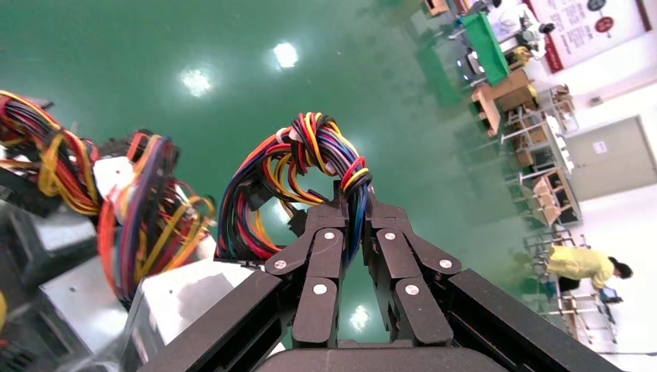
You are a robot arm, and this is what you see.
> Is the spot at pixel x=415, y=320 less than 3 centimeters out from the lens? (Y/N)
N
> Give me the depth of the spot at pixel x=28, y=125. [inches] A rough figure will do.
approximately 10 inches
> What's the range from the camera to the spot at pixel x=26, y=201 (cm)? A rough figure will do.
approximately 26 centimeters
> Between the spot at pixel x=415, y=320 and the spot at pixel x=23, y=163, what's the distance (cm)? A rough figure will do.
approximately 32 centimeters
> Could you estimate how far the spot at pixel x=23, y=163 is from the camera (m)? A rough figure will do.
approximately 0.26 meters
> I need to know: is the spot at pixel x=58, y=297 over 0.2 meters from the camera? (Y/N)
Y
